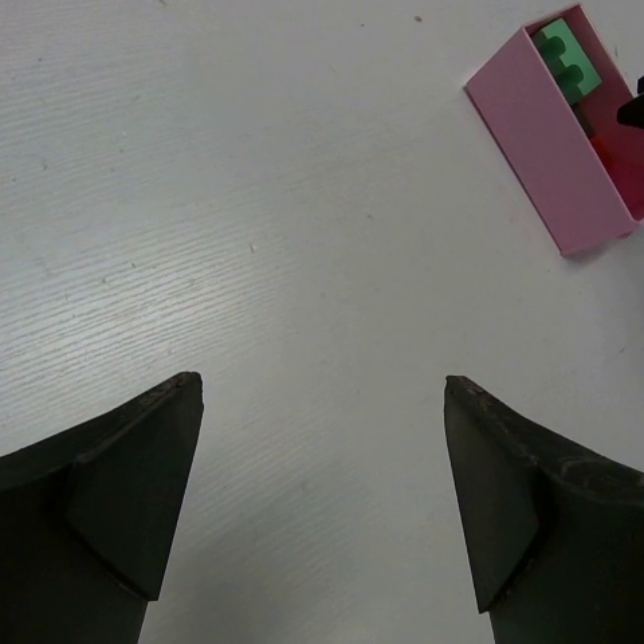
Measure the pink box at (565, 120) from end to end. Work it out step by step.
Real size ~ 16.5 cm
Opposite edges: (514, 35), (632, 231)
Size in the image = sqrt((632 - 514)**2 + (231 - 35)**2) = 229 px
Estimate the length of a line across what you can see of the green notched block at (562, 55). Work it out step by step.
Real size ~ 5.9 cm
Opposite edges: (545, 27), (587, 94)
Size in the image = sqrt((587 - 545)**2 + (94 - 27)**2) = 79 px
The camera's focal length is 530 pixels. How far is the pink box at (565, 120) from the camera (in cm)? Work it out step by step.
Distance = focal length * real size / size in the image = 530 * 16.5 / 229 = 38.2 cm
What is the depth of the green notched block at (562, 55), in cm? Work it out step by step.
Distance = focal length * real size / size in the image = 530 * 5.9 / 79 = 39.6 cm
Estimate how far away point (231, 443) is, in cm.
30.9
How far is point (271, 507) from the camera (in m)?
0.311
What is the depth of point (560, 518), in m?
0.071
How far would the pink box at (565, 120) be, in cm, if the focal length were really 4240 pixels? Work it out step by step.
Distance = focal length * real size / size in the image = 4240 * 16.5 / 229 = 305.5 cm
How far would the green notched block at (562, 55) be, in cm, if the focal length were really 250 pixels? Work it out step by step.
Distance = focal length * real size / size in the image = 250 * 5.9 / 79 = 18.7 cm
